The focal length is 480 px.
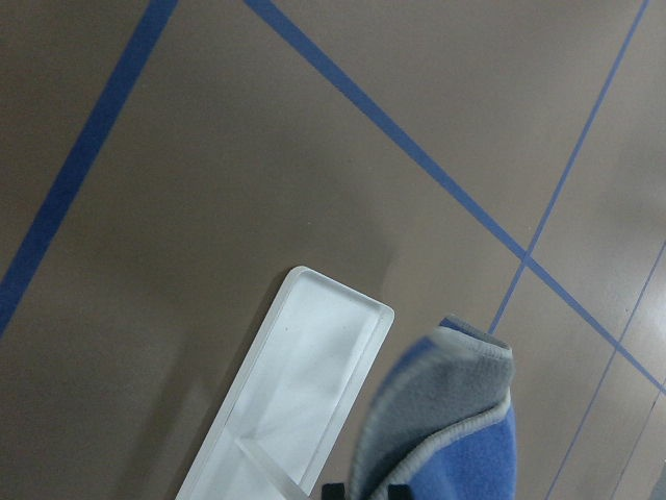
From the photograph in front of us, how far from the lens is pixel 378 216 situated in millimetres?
341

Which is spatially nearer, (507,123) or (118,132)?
(118,132)

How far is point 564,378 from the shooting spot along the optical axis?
65.3 cm

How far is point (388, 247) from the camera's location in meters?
0.357

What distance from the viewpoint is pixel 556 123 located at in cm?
45.7

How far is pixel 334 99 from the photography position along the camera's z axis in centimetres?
29.0

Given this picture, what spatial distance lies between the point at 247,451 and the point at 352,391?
3.73 inches

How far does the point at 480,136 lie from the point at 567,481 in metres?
0.672

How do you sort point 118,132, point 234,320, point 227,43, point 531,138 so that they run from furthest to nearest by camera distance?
point 531,138 → point 234,320 → point 227,43 → point 118,132

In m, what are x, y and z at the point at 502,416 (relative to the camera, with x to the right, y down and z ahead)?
(0.084, 0.081, 0.241)

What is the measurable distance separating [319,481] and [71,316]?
0.243 m

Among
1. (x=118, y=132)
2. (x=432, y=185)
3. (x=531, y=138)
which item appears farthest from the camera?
(x=531, y=138)

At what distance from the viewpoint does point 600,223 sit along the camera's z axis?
1.929 ft

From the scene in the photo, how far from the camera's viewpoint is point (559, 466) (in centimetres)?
74.3

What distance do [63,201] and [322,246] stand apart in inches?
6.01

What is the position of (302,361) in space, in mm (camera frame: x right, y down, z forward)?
(-21, 74, 330)

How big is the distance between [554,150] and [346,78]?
0.891ft

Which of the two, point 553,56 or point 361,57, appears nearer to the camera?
point 361,57

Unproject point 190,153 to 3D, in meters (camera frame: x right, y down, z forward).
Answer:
(-0.072, -0.050, 0.243)

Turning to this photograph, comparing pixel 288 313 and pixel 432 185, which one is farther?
pixel 432 185

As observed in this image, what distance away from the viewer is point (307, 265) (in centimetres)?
31.2

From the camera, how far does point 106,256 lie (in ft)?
0.755

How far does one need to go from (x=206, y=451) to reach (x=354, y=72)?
9.82 inches
